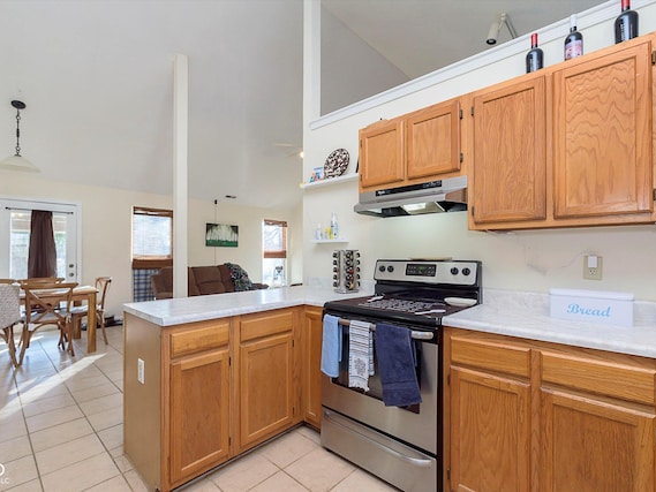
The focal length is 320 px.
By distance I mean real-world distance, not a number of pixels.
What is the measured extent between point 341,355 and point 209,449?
87 centimetres

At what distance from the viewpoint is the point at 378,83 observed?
196 inches

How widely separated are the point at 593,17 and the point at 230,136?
15.9 feet

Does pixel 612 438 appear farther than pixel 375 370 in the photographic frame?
No

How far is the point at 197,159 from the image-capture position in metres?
5.62

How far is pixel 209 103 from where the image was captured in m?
4.71

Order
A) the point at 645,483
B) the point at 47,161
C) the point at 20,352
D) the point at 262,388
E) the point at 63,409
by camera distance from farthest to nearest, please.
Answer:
the point at 47,161
the point at 20,352
the point at 63,409
the point at 262,388
the point at 645,483

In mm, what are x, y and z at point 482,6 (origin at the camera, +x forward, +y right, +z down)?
(3090, 1478, -2295)

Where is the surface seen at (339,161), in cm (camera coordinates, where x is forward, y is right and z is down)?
(278, 10, -72)

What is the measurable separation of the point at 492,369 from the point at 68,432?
9.03 feet

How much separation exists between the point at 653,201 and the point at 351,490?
1944 millimetres

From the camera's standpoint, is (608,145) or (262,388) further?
(262,388)

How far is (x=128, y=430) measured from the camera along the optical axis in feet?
6.30

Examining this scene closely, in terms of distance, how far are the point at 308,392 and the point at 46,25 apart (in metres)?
4.30

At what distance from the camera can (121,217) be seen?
223 inches

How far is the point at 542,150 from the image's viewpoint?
158cm

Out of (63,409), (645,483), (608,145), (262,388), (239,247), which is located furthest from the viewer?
(239,247)

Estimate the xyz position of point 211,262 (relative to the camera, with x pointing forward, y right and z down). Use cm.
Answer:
(696, -249, 34)

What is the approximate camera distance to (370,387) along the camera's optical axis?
179cm

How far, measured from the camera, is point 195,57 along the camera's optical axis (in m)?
4.01

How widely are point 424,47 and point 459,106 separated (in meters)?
2.74

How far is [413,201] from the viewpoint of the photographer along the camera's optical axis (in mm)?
1941

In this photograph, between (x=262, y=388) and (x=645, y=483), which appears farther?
(x=262, y=388)
